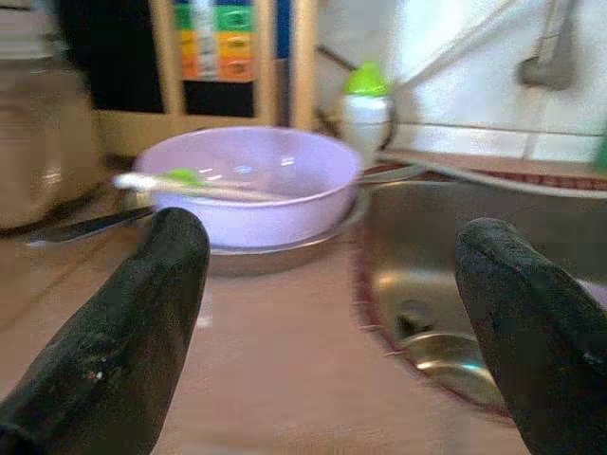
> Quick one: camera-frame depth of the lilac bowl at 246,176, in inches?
Roughly 11.6in
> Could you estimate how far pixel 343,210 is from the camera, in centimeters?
Roughly 25.9cm
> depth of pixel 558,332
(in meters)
Roughly 0.063m
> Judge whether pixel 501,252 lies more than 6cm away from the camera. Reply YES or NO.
YES
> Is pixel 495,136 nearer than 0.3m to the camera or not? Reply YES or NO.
NO
